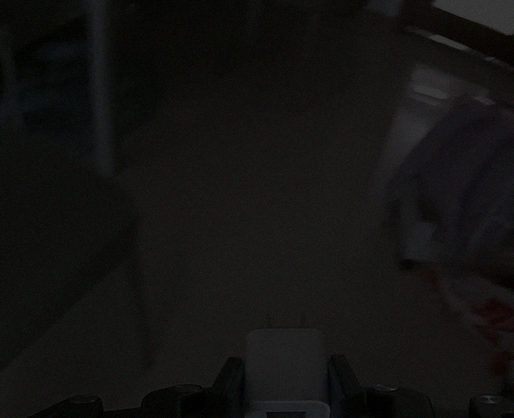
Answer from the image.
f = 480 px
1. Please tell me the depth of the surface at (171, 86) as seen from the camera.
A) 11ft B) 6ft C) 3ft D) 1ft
B
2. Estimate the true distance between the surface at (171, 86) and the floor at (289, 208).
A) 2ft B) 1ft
A
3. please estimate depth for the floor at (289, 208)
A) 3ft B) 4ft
B
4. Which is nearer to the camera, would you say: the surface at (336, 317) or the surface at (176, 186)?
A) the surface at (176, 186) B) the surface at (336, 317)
B
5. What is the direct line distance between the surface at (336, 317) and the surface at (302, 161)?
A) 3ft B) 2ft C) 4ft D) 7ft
B
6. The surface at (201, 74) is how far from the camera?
6ft
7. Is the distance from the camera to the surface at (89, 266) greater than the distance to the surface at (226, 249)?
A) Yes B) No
B
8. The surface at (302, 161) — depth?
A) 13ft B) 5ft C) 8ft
B
